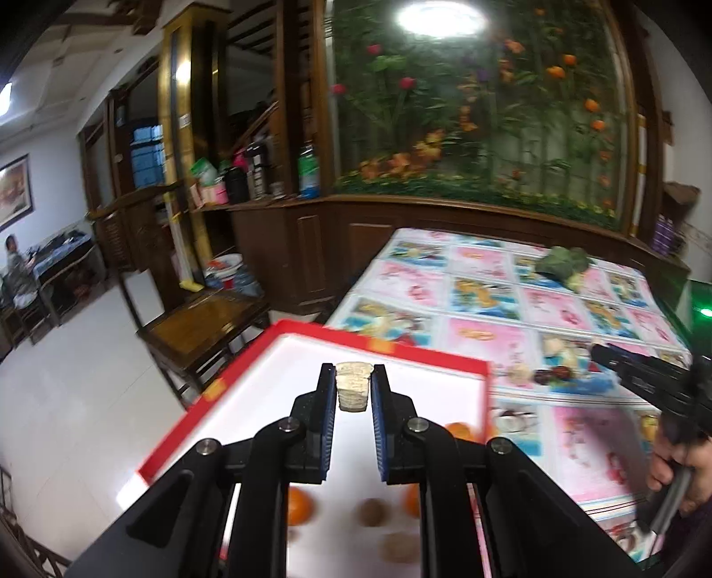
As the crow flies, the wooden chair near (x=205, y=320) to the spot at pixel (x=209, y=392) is 76.3 cm.
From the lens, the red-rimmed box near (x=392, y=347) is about 30.7 cm away.
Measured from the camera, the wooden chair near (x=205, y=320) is 89.7 cm away.
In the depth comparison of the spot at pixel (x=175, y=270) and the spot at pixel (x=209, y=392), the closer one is the spot at pixel (x=209, y=392).
